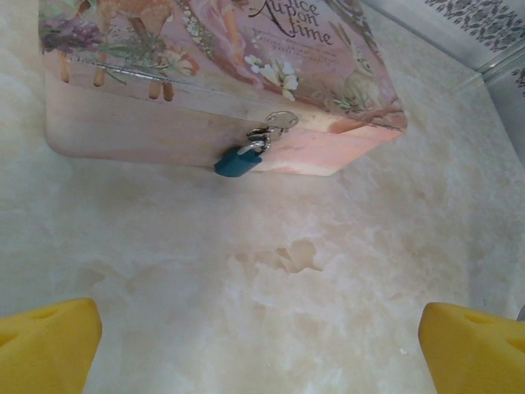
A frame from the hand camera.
- The gripper should back off from the pink tin at x=205, y=49; which way should it move sideways?
[1] left [2] right
- 2
- Straight-line check: does the teal padlock at x=238, y=162 lie within 4.3in of the fingertips?
[1] No [2] Yes
- 1
- Is the pink tin at x=205, y=49 located up or down from the teal padlock at x=238, y=162, as seen in the picture?
[1] down [2] up
- 2
